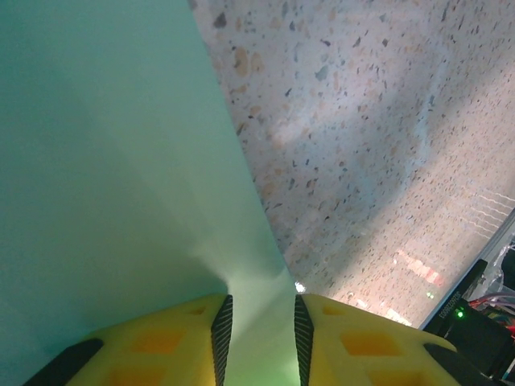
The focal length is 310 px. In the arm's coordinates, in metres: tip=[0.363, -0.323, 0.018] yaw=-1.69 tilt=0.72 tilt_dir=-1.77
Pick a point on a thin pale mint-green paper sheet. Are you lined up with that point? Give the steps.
Thin pale mint-green paper sheet: pixel (133, 217)
Where the gripper would land if lowered straight down: (248, 294)
Error right in the image: about -0.028 m
Error up in the image: about 0.042 m
Image right, in the arm's axes = (cos(yaw), sin(yaw)) = (cos(-1.69), sin(-1.69)) = (-0.119, -0.993)
Image up, in the arm's axes = (-sin(yaw), cos(yaw)) = (0.993, -0.119)
Move = error right * image right + error up * image up = -0.028 * (-0.119, -0.993) + 0.042 * (0.993, -0.119) = (0.045, 0.023) m
New position = tip + move = (0.363, -0.323) + (0.045, 0.023) = (0.408, -0.300) m
Distance to move = sqrt(0.045^2 + 0.023^2) = 0.051 m
Lined up (within 0.02 m)? 0.051 >= 0.02, so no
